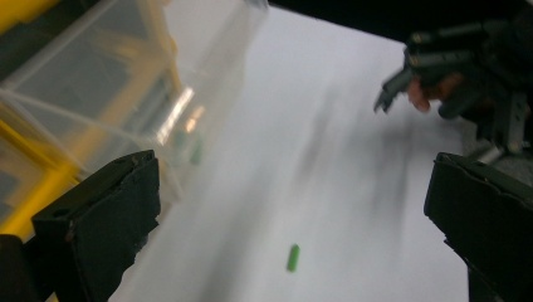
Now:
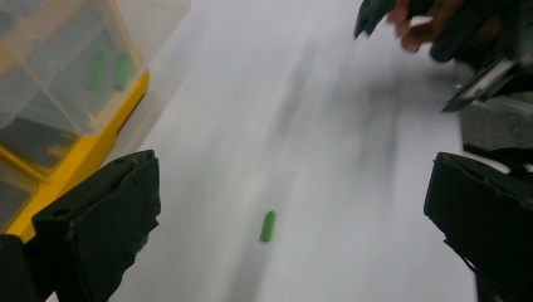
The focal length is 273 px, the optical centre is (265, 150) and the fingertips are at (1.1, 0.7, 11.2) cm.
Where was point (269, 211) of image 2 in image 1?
[294, 245]
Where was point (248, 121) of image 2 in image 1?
[277, 161]
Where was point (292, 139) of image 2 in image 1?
[314, 178]
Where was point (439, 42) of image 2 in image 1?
[447, 103]
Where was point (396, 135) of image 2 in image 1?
[406, 179]
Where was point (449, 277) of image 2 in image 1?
out of view
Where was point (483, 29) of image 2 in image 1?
[485, 101]
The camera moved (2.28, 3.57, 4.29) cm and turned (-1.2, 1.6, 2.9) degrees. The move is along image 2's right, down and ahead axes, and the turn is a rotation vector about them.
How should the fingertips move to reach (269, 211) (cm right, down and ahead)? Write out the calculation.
Same point in image 1: (294, 245)
Lens distortion: small
Without the rotation = (294, 245) rotated by (1.2, -1.6, -2.9) degrees = (291, 237)
Disparity in y = 237 - 211 = 26 px
Pixels from centre = 237 - 150 = 87 px
Depth = (focal length * move down - pixels from centre * move ahead) / disparity = (273 * 3.57 - 87 * 4.29) / 26 = (974.61 - 373.23) / 26 = 601.38 / 26 = 23.1 cm
Right of the camera = (x - centre x) * depth / focal length = (269 - 265) * 23.1 / 273 = 0.3 cm
Down from the camera = (y - centre y) * depth / focal length = (211 - 150) * 23.1 / 273 = 5.2 cm
From the fingertips = (right, down, depth) - fingertips = (0.3, 5.2, 23.1) - (1.1, 0.7, 11.2) = (-0.8, 4.5, 11.9) cm
Between the fingers? no
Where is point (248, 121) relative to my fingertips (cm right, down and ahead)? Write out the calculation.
Same point in image 1: (277, 161)
Lens distortion: small
Without the rotation = (277, 161) rotated by (1.2, -1.6, -2.9) degrees = (270, 155)
Disparity in y = 155 - 121 = 34 px
Pixels from centre = 155 - 150 = 5 px
Depth = (focal length * move down - pixels from centre * move ahead) / disparity = (273 * 3.57 - 5 * 4.29) / 34 = (974.61 - 21.45) / 34 = 953.16 / 34 = 28.0 cm
Right of the camera = (x - centre x) * depth / focal length = (248 - 265) * 28.0 / 273 = -1.7 cm
Down from the camera = (y - centre y) * depth / focal length = (121 - 150) * 28.0 / 273 = -3.0 cm
From the fingertips = (right, down, depth) - fingertips = (-1.7, -3.0, 28.0) - (1.1, 0.7, 11.2) = (-2.8, -3.7, 16.8) cm
Between the fingers? no
